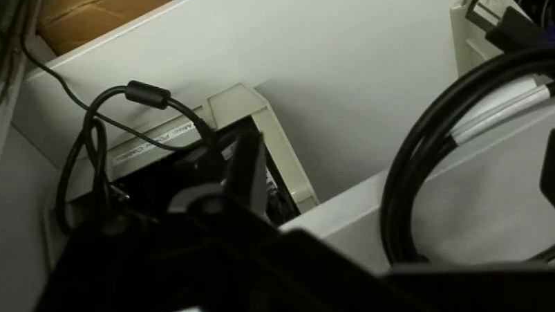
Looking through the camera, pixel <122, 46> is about 55 centimetres away.
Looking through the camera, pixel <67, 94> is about 56 centimetres away.
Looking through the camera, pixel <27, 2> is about 59 centimetres away.
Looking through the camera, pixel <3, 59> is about 47 centimetres away.
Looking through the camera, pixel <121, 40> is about 54 centimetres away.
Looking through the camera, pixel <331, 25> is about 59 centimetres away.
